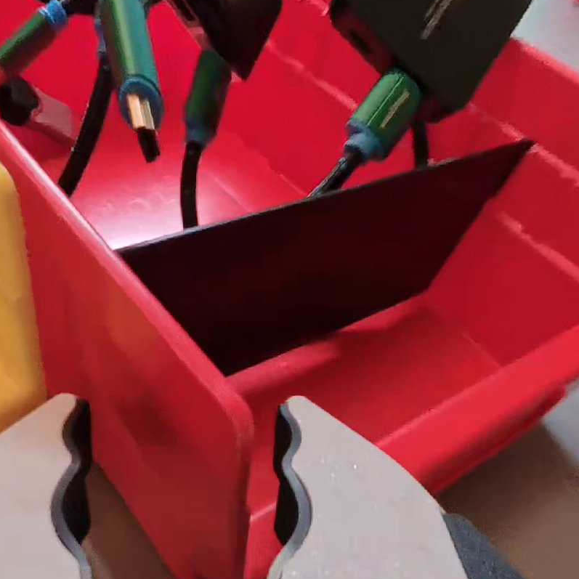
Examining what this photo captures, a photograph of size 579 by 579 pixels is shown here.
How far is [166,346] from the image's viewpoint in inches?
4.37

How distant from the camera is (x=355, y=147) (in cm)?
23.6

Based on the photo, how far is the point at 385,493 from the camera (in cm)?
9.5

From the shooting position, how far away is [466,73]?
0.836ft
